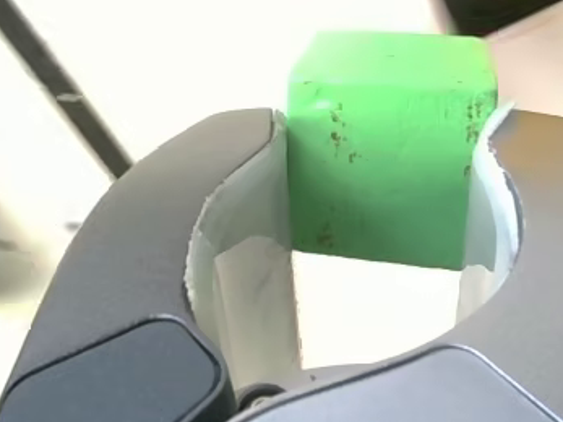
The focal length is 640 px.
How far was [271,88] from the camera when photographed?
0.986ft

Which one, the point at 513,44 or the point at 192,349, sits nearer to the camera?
the point at 192,349

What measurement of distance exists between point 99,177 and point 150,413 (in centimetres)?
29.2

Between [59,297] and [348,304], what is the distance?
0.295 m

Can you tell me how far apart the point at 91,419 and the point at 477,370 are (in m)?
0.039

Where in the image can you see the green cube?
(390, 145)

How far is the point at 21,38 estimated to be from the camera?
11.99 inches

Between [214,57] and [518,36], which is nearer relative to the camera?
[518,36]

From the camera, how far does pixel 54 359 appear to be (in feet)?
0.239

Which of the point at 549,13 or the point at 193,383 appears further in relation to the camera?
the point at 549,13

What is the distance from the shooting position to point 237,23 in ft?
0.937

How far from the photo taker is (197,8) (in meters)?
0.285

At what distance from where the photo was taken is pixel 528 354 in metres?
0.063

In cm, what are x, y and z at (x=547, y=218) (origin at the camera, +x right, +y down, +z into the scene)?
(3.3, 0.1, 7.9)

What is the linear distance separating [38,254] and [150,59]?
15.0cm

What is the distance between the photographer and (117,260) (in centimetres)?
8.4

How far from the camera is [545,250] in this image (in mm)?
74

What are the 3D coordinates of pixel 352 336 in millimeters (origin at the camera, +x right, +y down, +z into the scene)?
(42, 73, 377)
